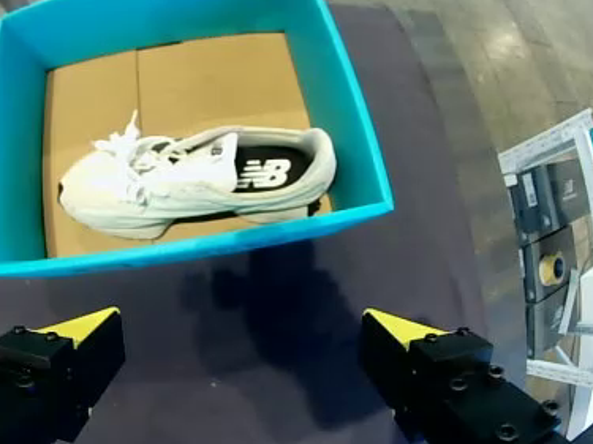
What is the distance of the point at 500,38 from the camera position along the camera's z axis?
1.638m

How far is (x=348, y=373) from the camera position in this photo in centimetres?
38.2

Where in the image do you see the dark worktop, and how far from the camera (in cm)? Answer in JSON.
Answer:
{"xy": [237, 440], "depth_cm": 34.5}

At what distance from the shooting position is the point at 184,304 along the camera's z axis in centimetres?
35.4

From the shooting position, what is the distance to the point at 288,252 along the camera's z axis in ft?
1.265

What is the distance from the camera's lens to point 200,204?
0.277 m

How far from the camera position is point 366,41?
45.1 centimetres

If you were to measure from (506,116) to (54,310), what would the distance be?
2.031m

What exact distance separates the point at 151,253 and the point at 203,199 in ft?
0.225

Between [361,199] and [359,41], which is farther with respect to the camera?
[359,41]

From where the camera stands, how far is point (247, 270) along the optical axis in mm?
373

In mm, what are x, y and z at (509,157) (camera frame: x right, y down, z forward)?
(743, -199, 959)

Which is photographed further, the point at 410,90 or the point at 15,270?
the point at 410,90

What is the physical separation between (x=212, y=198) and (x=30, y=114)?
284 mm

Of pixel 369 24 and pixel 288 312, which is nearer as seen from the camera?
pixel 288 312

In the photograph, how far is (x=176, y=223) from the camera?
14.07 inches

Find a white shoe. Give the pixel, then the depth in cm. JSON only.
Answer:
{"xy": [192, 177], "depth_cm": 26.0}

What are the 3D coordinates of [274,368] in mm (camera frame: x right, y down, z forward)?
(-21, 173, 365)

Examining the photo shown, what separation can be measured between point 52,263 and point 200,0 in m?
0.328
